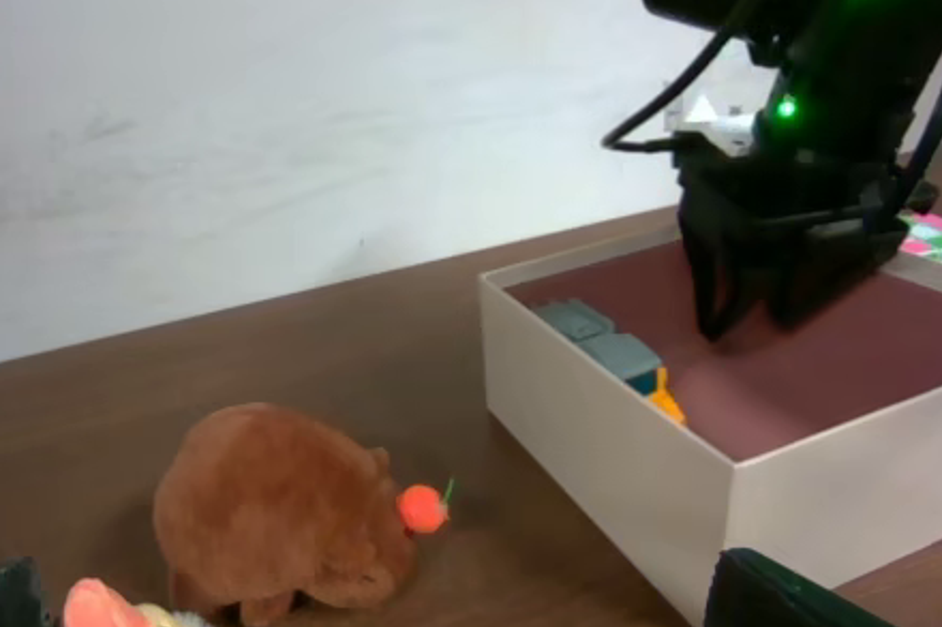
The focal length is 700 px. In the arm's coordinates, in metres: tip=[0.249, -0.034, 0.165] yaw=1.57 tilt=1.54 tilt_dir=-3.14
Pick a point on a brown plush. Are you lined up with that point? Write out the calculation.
Brown plush: pixel (277, 495)
Where the gripper would land if lowered straight down: below the picture
Error right in the picture: about -0.058 m
Error up in the picture: about 0.153 m
Picture right, in the arm's axes = (cos(yaw), sin(yaw)) = (cos(1.57), sin(1.57)) = (0.001, 1.000)
Picture up, in the arm's axes = (-sin(yaw), cos(yaw)) = (-1.000, 0.001)
Move = error right * picture right + error up * picture up = -0.058 * (0.001, 1.000) + 0.153 * (-1.000, 0.001) = (-0.153, -0.058) m
New position = tip + move = (0.249, -0.034) + (-0.153, -0.058) = (0.096, -0.092) m
Distance to move = sqrt((-0.153)^2 + (-0.058)^2) = 0.164 m
Lined up (within 0.02 m)? 0.164 >= 0.02, so no
